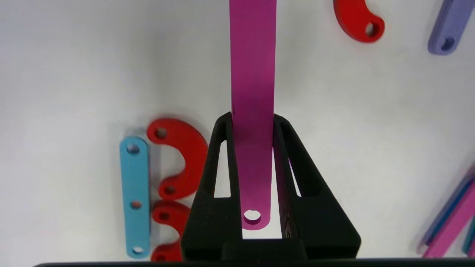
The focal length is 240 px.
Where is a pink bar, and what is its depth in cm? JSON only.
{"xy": [251, 12], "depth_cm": 10.5}
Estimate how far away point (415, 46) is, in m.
0.180
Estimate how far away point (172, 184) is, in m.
0.195
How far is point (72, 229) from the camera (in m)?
0.214
